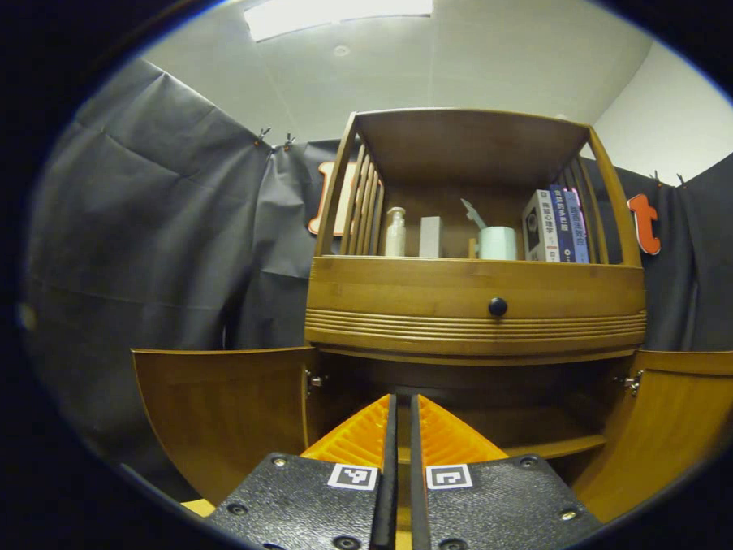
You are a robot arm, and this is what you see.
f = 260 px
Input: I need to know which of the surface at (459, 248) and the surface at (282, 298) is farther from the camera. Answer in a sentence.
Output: From the camera's viewpoint, the farther of the surface at (459, 248) and the surface at (282, 298) is the surface at (282, 298).
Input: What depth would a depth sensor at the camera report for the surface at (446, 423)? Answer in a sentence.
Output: The z-distance from the camera to the surface at (446, 423) is 93 mm.
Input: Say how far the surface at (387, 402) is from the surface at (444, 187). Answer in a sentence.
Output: A string stretched from the surface at (387, 402) to the surface at (444, 187) would measure 757 mm.
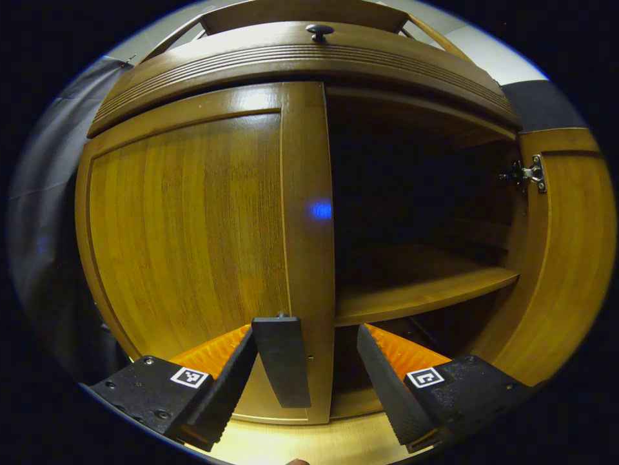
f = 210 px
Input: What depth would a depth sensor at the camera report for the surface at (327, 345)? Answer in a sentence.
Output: The z-distance from the camera to the surface at (327, 345) is 138 mm.
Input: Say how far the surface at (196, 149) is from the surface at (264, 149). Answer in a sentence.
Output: A string stretched from the surface at (196, 149) to the surface at (264, 149) would measure 49 mm.
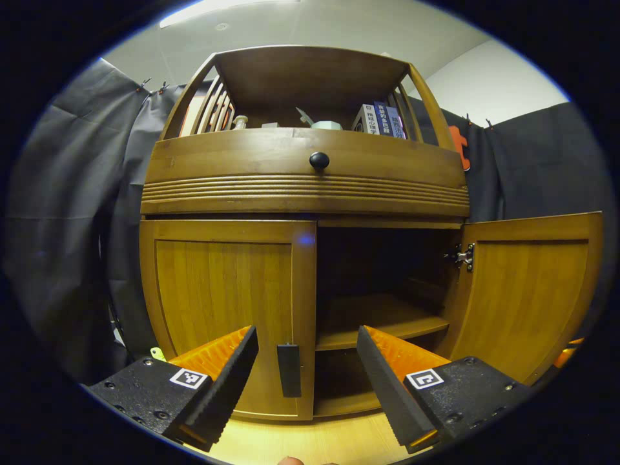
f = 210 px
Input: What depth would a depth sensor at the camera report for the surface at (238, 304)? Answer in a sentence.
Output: The z-distance from the camera to the surface at (238, 304) is 253 mm.
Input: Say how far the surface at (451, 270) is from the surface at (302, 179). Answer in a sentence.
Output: A string stretched from the surface at (451, 270) to the surface at (302, 179) would measure 310 mm.
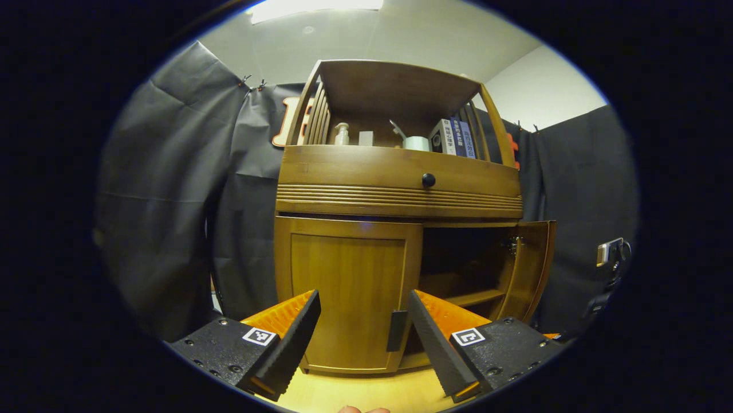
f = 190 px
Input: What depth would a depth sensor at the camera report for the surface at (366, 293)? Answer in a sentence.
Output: The z-distance from the camera to the surface at (366, 293) is 304 mm.
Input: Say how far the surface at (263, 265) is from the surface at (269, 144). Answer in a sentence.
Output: A string stretched from the surface at (263, 265) to the surface at (269, 144) would measure 592 mm.
